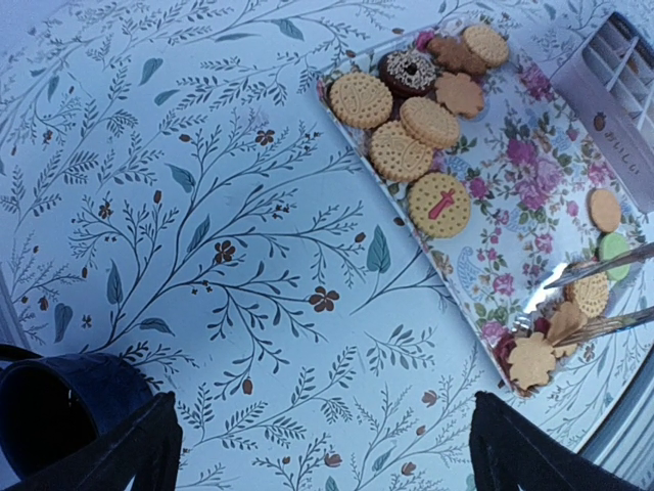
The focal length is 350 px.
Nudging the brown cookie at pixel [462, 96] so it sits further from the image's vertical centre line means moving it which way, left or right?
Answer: right
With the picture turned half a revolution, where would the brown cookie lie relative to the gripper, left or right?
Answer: left
